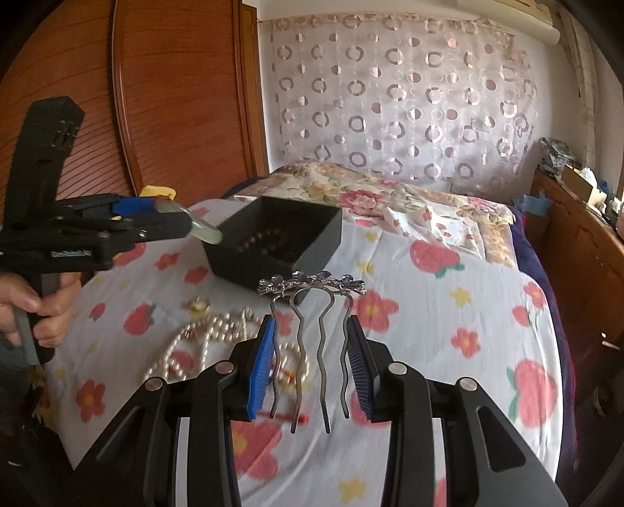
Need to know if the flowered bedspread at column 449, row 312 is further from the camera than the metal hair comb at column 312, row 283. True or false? true
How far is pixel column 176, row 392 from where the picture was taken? 67 millimeters
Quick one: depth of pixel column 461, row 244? 772 millimeters
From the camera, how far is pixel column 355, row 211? 976 millimeters
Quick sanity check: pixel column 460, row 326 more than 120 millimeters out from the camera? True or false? true
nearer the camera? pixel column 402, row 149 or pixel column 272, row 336 pixel column 272, row 336
